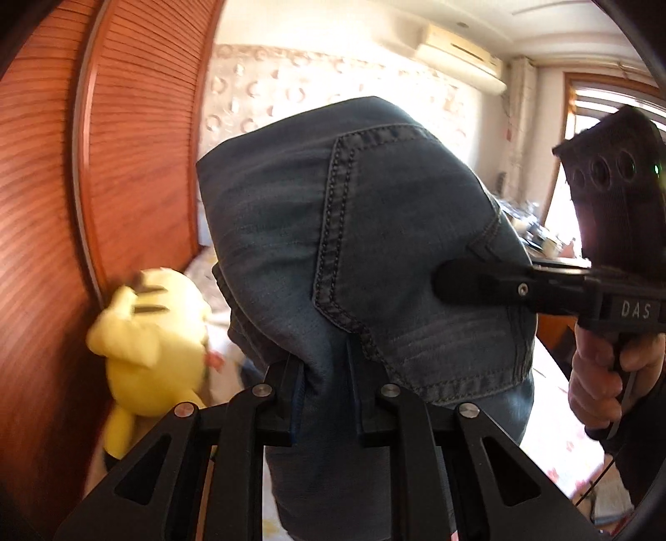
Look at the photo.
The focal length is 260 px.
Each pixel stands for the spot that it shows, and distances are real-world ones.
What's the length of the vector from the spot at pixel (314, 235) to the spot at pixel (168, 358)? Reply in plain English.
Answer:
The estimated distance from the spot at pixel (168, 358) to the spot at pixel (314, 235) is 454 millimeters.
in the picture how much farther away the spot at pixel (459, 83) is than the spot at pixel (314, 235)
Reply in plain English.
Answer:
From the camera, the spot at pixel (459, 83) is more distant than the spot at pixel (314, 235) by 1420 millimeters.
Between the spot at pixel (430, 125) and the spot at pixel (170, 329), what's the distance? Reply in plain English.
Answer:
The direct distance between the spot at pixel (430, 125) and the spot at pixel (170, 329) works out to 2224 millimeters.
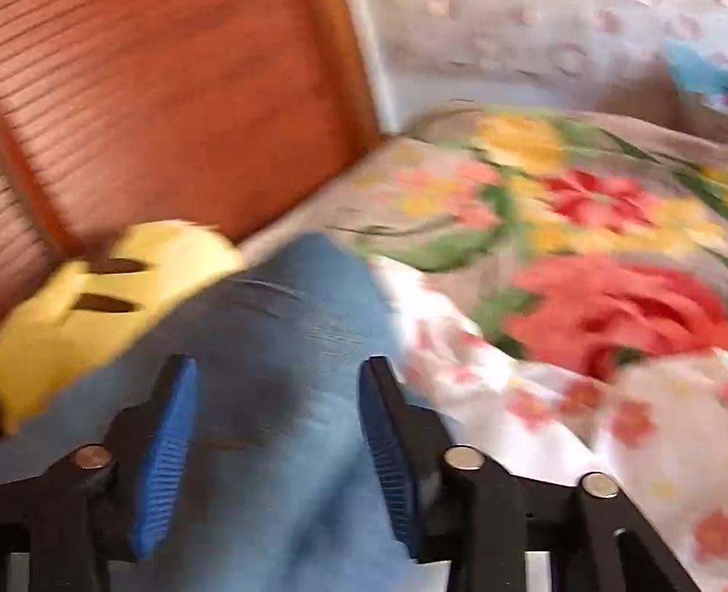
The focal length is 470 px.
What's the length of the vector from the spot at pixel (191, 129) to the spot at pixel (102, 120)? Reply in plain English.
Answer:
The estimated distance from the spot at pixel (102, 120) to the spot at pixel (191, 129) is 181 millimeters.
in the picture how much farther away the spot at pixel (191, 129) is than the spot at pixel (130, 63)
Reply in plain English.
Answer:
From the camera, the spot at pixel (191, 129) is more distant than the spot at pixel (130, 63) by 139 millimeters.
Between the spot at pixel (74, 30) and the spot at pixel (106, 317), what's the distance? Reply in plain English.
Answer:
The direct distance between the spot at pixel (74, 30) and the spot at pixel (106, 317) works out to 445 millimeters.
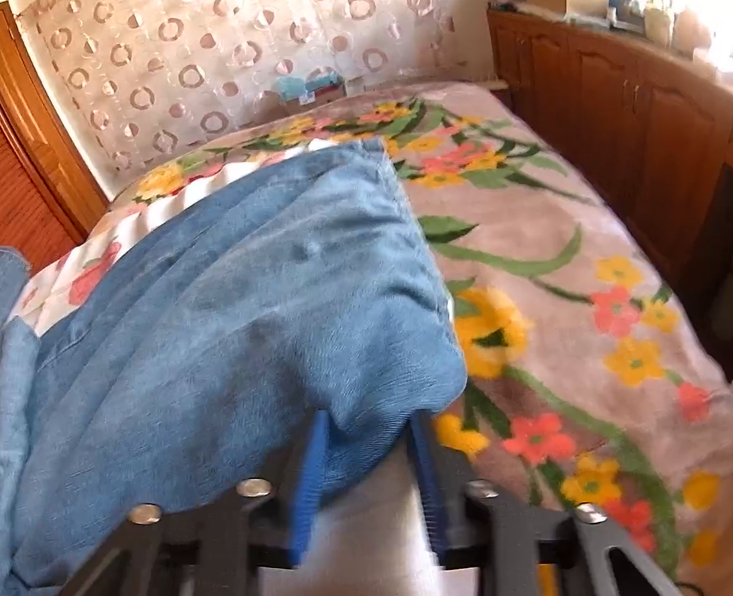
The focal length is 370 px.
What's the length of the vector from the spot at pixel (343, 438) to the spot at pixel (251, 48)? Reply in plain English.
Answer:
The estimated distance from the spot at pixel (251, 48) to the spot at pixel (343, 438) is 2021 millimeters.
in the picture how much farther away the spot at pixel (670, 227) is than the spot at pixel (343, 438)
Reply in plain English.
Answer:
From the camera, the spot at pixel (670, 227) is more distant than the spot at pixel (343, 438) by 699 millimeters.
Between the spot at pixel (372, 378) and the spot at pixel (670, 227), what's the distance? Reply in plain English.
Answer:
The direct distance between the spot at pixel (372, 378) and the spot at pixel (670, 227) works out to 1169 millimeters.
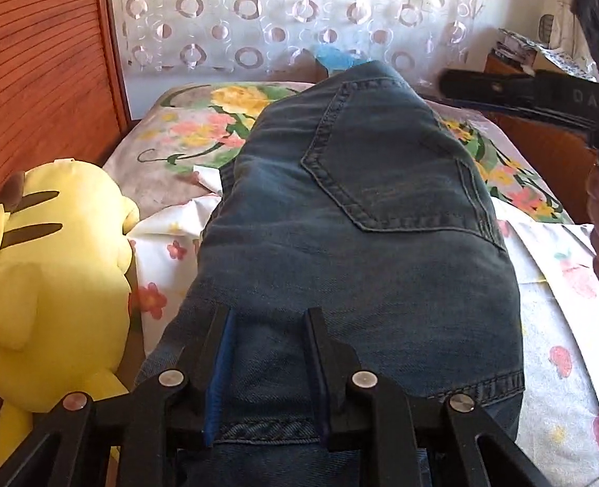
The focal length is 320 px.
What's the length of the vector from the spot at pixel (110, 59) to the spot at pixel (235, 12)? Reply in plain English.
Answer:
The estimated distance from the spot at pixel (235, 12) to the spot at pixel (110, 59) is 1000 millimeters.
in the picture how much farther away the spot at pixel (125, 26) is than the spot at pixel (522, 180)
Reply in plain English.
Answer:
From the camera, the spot at pixel (125, 26) is more distant than the spot at pixel (522, 180) by 434 millimeters.
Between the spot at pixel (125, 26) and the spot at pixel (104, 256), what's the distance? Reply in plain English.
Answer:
The direct distance between the spot at pixel (125, 26) and the spot at pixel (104, 256) works out to 1798 millimeters.
